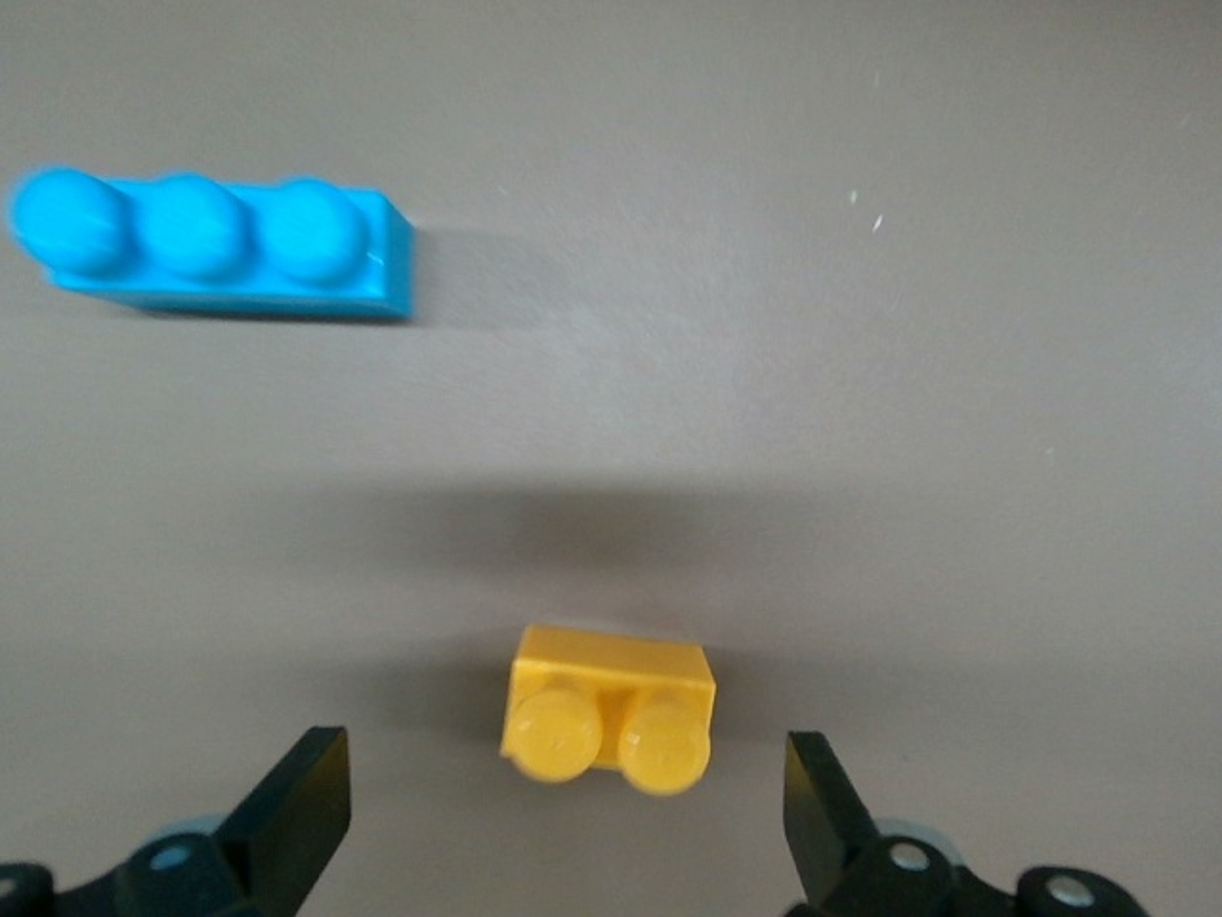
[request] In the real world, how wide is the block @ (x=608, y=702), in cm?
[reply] Roughly 4.2 centimeters.
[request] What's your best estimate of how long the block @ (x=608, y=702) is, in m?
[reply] I make the block @ (x=608, y=702) about 0.062 meters.
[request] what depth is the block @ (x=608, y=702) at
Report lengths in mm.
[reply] Estimated at 232 millimeters.
